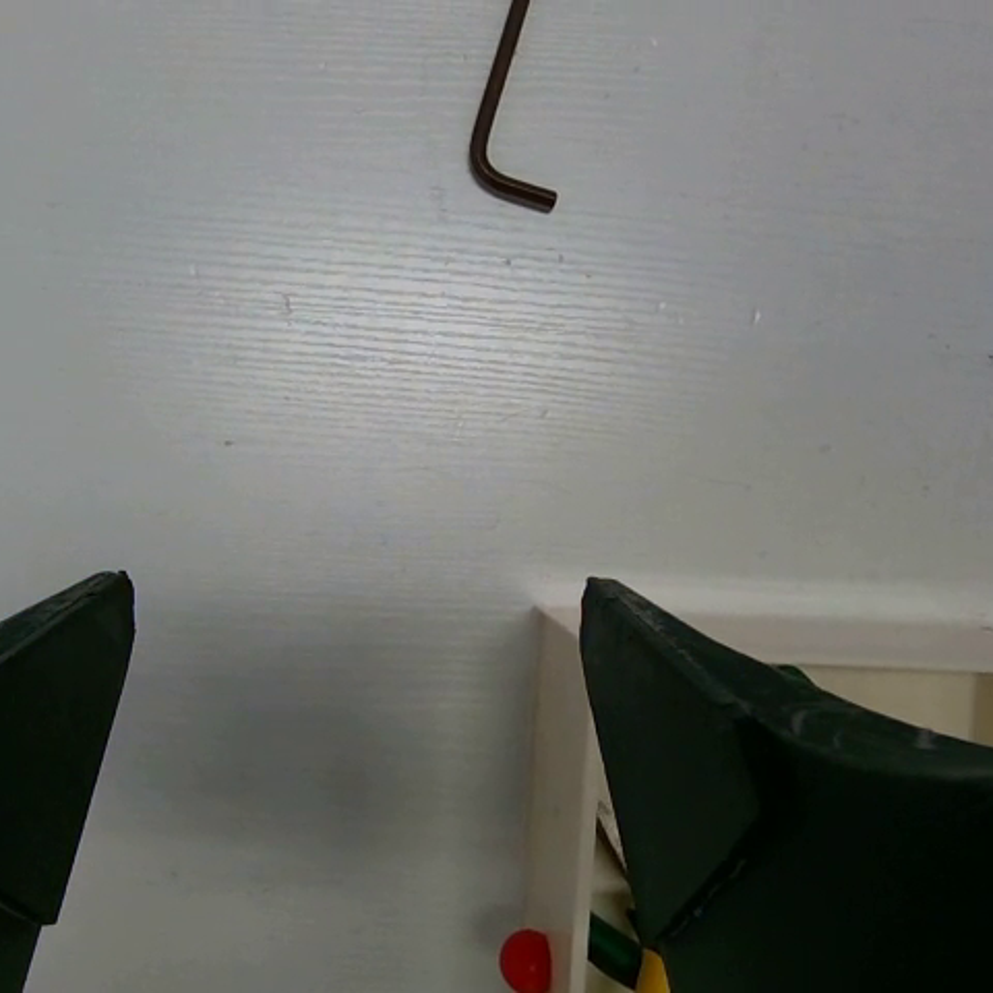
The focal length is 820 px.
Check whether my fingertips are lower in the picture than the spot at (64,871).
No.
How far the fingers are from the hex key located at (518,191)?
The fingertips are 7.5 in from the hex key located at (518,191).
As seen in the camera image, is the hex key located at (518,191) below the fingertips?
No.
